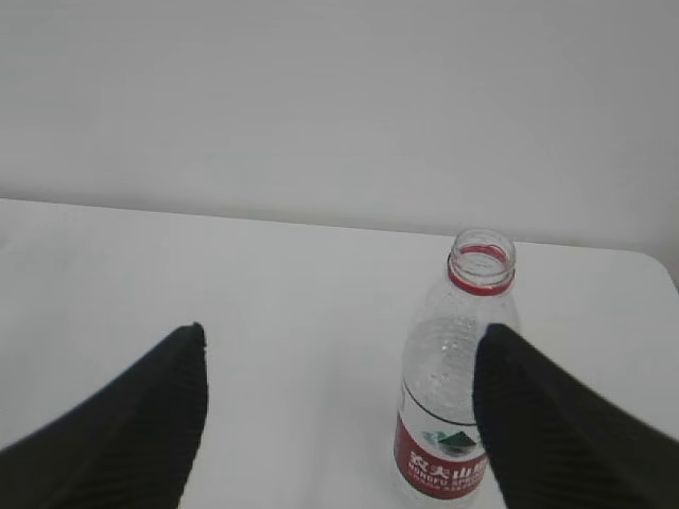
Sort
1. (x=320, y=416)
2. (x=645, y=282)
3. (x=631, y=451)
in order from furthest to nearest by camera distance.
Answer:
(x=645, y=282) > (x=320, y=416) > (x=631, y=451)

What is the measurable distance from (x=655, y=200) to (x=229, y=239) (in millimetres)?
464

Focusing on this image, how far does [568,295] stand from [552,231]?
0.101 meters

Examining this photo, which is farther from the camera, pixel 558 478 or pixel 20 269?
pixel 20 269

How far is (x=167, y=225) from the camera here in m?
0.618

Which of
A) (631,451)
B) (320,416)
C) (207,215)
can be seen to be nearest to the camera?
(631,451)

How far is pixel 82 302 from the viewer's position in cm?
52.2

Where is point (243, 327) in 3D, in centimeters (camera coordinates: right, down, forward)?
(-9.4, 8.9, 49.8)

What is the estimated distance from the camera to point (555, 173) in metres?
0.552

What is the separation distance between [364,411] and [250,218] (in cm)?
31.2

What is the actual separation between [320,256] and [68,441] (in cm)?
50.0

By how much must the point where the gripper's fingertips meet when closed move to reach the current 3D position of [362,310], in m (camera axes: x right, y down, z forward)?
(0.021, 0.050, 0.392)

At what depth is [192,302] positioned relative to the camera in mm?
522

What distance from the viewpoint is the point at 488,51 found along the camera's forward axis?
1.563 feet

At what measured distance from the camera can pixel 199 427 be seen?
114 mm

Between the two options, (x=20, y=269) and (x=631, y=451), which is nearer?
(x=631, y=451)

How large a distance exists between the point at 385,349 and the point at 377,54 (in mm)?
276

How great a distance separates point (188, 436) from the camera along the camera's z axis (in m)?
0.106

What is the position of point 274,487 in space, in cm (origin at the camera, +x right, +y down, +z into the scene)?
(-4.9, 18.4, 38.2)

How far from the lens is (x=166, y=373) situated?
0.095 metres

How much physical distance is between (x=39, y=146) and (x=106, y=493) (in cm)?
66.1

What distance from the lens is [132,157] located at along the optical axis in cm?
61.8

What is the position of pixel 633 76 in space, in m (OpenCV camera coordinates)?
(0.263, -0.142, 0.473)

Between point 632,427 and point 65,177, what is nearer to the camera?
point 632,427

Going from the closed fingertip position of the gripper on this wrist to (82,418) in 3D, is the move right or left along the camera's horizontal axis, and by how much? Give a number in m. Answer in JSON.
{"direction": "left", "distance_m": 0.038}

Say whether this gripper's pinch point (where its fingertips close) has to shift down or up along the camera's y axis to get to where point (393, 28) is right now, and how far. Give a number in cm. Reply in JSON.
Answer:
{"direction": "up", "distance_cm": 21.2}

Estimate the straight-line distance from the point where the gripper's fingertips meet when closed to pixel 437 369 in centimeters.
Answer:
17.0
